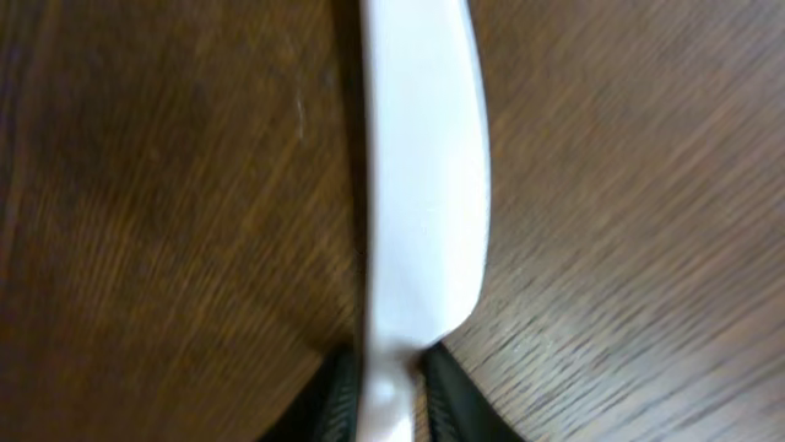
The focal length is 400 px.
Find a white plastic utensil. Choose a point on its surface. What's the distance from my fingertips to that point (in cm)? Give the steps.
Where the fingertips would meet: pixel (389, 363), depth ≈ 9.5 cm
White plastic utensil: pixel (429, 170), depth ≈ 7.5 cm
Forward = object depth − fingertip depth = 7.5 − 9.5 = -2.0 cm
Right of the fingertips ≈ 0.8 cm
Down from the fingertips ≈ -4.3 cm
Distance = √(forward² + right² + down²) = √((-2.0)² + 0.8² + (-4.3)²) = 4.8 cm
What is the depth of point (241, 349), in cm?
10.0
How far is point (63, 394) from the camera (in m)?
0.114
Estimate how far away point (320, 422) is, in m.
0.059
